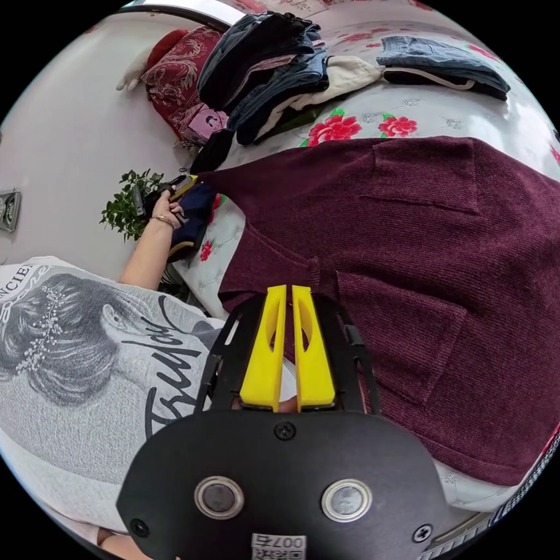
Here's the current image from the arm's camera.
**Question:** What's the camera depth reading for the burgundy dress near 431,247? Answer in cm.
**Answer:** Around 22.2 cm.

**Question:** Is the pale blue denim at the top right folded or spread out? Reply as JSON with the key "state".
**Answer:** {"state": "folded"}

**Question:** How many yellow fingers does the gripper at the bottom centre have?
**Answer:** Two yellow fingers.

**Question:** What distance is the spot at 380,317 from the camera at? Answer in cm.
**Answer:** Around 25.5 cm.

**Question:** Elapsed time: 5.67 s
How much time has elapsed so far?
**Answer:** The elapsed time is 5.67 s.

**Question:** What is the distance between the camera and the spot at 291,245? Answer in cm.
**Answer:** Around 40.2 cm.

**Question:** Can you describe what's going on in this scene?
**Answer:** A person in a printed light grey top is handling a dark maroon garment laid out on a white surface with red flowers, with black and yellow grippers in view. Piles of clothes, including several dark and denim items, sit at the far side. A leafy green plant stands near a pale wall on the left.

